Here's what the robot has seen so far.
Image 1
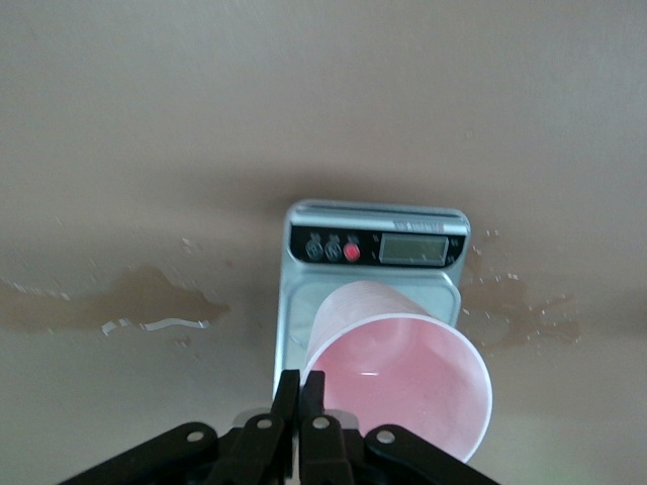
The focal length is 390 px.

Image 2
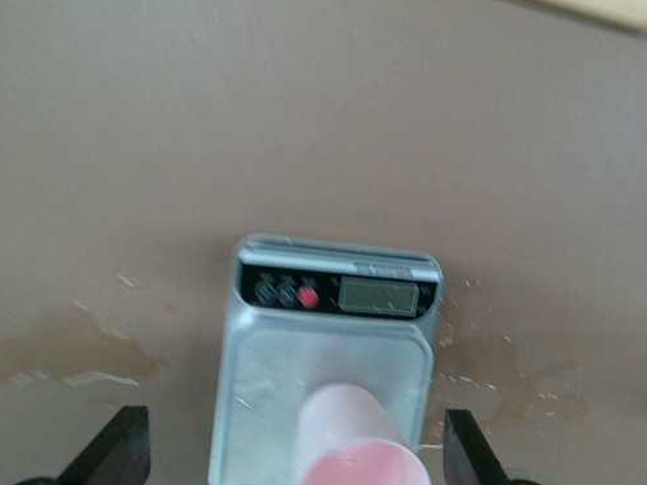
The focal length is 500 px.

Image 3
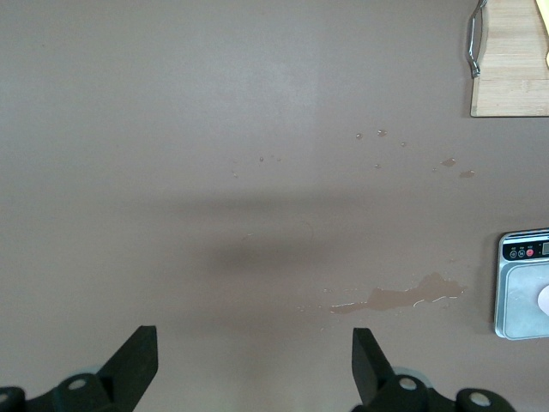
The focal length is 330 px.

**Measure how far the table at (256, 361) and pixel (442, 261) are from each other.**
387 mm.

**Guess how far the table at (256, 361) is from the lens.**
621 mm.

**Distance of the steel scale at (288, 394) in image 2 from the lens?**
350 mm.

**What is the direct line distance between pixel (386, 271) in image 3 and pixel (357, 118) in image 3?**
272 mm.

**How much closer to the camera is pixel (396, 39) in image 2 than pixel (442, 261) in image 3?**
255 mm.

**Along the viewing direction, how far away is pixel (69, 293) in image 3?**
575 mm.

